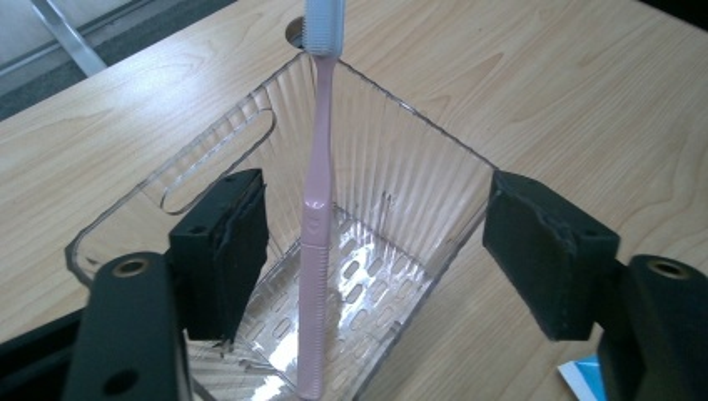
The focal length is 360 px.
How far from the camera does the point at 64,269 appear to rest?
218 millimetres

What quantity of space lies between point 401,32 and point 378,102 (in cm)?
21.1

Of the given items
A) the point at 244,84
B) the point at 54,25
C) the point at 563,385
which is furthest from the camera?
the point at 54,25

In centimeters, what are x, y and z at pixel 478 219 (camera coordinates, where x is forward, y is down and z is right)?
(10.7, 0.6, 3.7)

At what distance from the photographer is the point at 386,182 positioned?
0.177 meters

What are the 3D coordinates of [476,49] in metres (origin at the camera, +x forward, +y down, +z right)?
(0.307, -0.129, 0.104)

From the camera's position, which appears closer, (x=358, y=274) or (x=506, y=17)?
(x=358, y=274)

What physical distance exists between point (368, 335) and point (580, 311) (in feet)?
0.456

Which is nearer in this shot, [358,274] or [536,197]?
[536,197]

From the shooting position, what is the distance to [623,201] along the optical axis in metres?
0.238

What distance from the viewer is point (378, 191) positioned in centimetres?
18.9

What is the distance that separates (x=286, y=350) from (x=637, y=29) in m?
0.390

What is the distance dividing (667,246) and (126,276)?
284mm

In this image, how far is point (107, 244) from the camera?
0.371ft

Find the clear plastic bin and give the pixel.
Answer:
(207,151)

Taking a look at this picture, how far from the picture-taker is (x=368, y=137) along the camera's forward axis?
0.159 metres

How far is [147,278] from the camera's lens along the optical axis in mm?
68

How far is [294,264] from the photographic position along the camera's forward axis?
0.710ft
